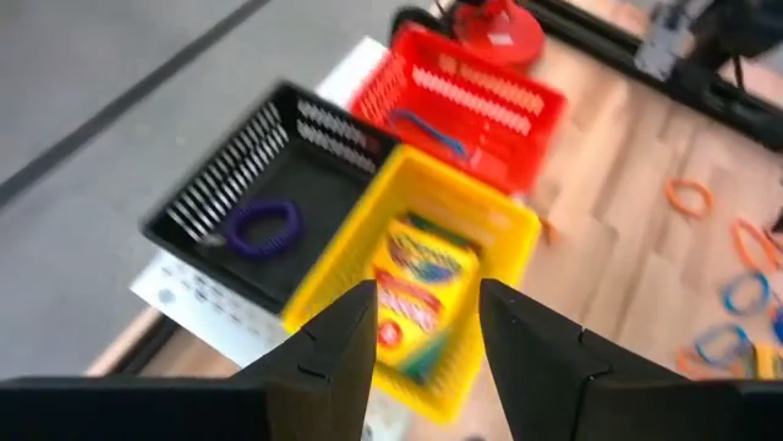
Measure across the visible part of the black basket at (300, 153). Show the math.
Real span ≈ 15.3 cm
Edges: (207, 275), (327, 103)
Span in the image = √((327 − 207)² + (275 − 103)²) = 210 px
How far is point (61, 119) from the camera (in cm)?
144.7
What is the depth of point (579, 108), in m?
0.589
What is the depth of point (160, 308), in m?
0.276
